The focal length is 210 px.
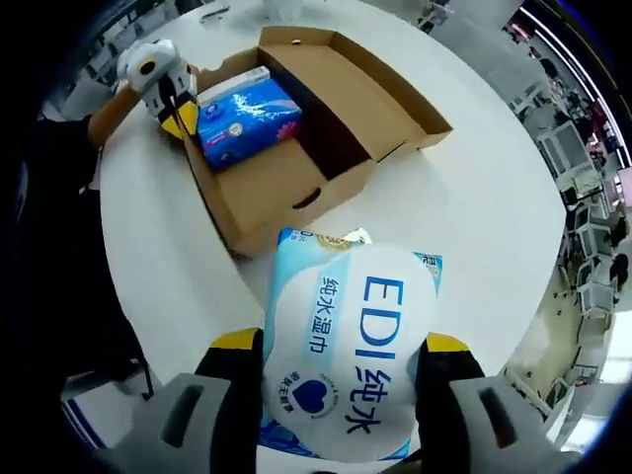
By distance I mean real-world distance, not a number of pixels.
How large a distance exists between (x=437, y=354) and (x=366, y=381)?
3.3 centimetres

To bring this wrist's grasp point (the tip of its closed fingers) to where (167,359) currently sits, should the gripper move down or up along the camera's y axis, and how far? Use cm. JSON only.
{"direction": "down", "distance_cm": 13.2}

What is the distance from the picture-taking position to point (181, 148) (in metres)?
0.291

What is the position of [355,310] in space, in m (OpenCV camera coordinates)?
(0.012, 0.028, 0.082)

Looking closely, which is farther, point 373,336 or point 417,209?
point 417,209

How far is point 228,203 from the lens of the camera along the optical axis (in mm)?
265

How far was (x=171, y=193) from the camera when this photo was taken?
272mm

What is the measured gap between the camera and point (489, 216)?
31.0 centimetres

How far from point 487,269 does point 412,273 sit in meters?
0.321

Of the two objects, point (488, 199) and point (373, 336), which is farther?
point (488, 199)

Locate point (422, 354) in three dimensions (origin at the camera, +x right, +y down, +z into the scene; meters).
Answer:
(0.043, 0.050, 0.075)

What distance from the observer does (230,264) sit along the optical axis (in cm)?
25.7

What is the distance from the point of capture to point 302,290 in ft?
0.278

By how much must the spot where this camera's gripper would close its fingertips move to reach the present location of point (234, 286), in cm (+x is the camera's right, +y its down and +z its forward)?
(-13.1, 0.5, 12.4)

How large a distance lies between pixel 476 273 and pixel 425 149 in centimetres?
23.8

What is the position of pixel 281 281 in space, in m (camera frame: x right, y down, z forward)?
(-0.019, 0.018, 0.088)

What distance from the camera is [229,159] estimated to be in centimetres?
26.6

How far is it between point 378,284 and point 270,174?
248 millimetres

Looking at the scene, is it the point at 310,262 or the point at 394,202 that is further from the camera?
the point at 394,202

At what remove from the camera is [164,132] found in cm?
29.7

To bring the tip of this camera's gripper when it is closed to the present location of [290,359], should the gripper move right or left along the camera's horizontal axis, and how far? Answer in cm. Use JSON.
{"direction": "left", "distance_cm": 2.6}

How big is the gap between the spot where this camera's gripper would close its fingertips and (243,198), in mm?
220

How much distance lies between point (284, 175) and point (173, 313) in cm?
26.6

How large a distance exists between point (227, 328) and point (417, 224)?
1.010ft

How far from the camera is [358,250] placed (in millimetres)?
90
